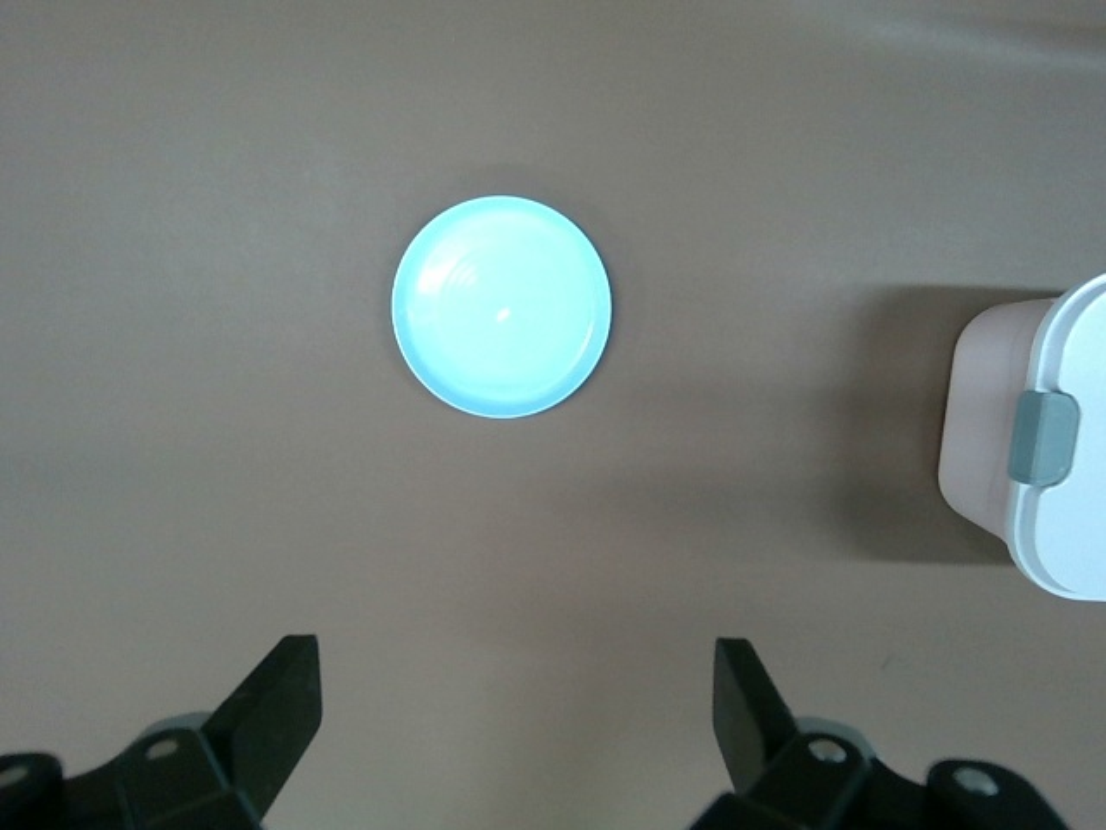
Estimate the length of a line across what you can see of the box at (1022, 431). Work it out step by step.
Real span ≈ 21.0 cm
Edges: (1022, 303), (1022, 571)
Span in the image = 571 - 303 = 268 px
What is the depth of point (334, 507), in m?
0.612
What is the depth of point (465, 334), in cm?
58.5
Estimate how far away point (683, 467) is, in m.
0.617
